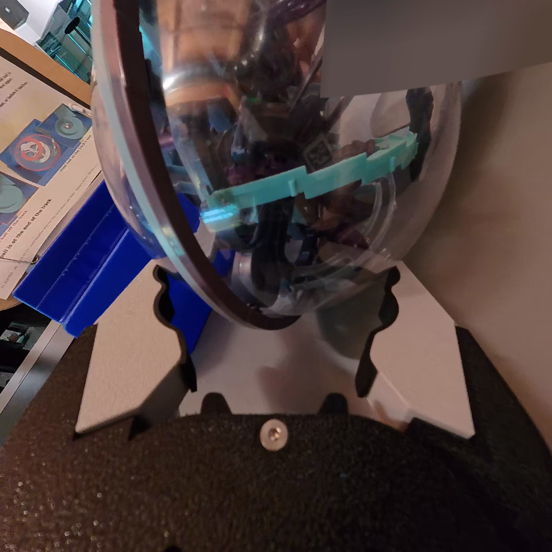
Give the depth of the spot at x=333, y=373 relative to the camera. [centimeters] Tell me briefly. Estimated at 14.3cm.
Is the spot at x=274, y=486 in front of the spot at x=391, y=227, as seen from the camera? Yes
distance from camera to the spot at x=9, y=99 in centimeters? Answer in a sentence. The camera is 30.0cm from the spot at x=9, y=99.
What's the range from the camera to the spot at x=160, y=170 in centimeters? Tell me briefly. Maybe 6.3cm.
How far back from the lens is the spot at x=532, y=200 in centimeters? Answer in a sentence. The spot at x=532, y=200 sits about 13.3cm away.
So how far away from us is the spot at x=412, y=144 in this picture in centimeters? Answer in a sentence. That's 8.2cm.
